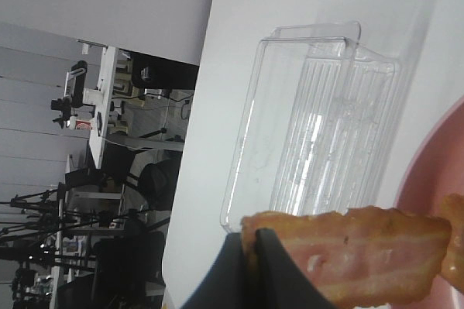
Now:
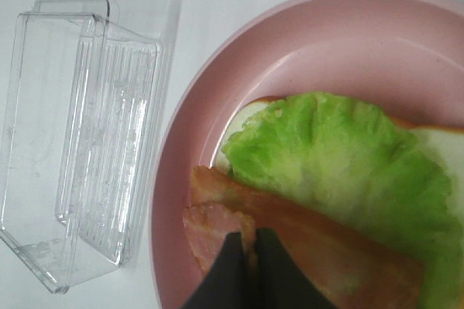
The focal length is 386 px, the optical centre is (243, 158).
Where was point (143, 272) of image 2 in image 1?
hidden
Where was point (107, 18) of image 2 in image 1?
[357, 41]
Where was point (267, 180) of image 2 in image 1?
out of view
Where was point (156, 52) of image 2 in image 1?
[394, 71]
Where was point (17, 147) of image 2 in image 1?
[245, 155]
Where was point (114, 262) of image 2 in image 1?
hidden
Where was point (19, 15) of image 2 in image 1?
[261, 42]
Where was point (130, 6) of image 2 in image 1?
[365, 27]
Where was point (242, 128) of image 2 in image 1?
out of view
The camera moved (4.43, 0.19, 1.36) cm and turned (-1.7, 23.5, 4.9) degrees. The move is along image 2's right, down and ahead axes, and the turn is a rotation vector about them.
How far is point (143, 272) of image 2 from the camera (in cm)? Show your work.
Match in image 1: hidden, so can't triangulate
Estimated depth ≈ 28.4 cm
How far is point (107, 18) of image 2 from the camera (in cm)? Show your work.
Match in image 1: (357, 41)
Lens distortion: small
Corrected for the turn = (357, 41) rotated by (1.7, -23.5, -4.9) degrees = (185, 29)
Parallax in x = 185 - 107 = 78 px
Pixels from centre = 185 - 243 = -58 px
Depth = (focal length × move right - pixels from centre × move ahead) / parallax = (386 × 4.43 - (-58) × 1.36) / 78 = (1709.98 - (-78.88)) / 78 = 1788.86 / 78 = 22.9 cm
